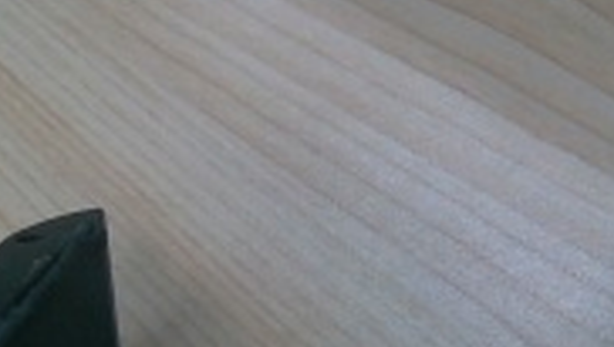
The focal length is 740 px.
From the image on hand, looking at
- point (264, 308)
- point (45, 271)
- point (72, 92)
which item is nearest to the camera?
point (45, 271)

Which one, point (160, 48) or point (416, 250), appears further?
point (160, 48)

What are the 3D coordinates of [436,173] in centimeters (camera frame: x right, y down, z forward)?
(2.0, 0.0, 11.4)

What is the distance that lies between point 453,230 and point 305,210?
2.3cm

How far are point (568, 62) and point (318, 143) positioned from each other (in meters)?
0.045

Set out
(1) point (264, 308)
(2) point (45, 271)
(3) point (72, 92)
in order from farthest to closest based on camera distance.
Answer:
(3) point (72, 92) → (1) point (264, 308) → (2) point (45, 271)

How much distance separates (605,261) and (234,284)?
54 mm

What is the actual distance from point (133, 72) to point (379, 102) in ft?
0.138

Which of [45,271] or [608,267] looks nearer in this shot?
[45,271]

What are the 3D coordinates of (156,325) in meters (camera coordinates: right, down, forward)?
(-0.021, 0.021, 0.103)

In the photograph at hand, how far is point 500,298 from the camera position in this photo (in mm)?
103

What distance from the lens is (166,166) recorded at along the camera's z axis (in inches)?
4.59

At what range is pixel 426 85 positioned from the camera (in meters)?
0.122

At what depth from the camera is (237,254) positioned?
4.27 inches

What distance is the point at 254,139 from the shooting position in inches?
4.67

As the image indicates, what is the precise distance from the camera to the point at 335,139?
0.118 m

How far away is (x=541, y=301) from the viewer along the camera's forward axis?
4.03 inches

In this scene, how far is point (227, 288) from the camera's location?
0.347 ft

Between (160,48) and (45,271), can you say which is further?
(160,48)

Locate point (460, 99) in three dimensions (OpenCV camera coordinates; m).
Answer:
(0.026, -0.012, 0.121)

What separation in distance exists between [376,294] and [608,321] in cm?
3.3

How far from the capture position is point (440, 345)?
0.100 meters

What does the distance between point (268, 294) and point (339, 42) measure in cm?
4.8
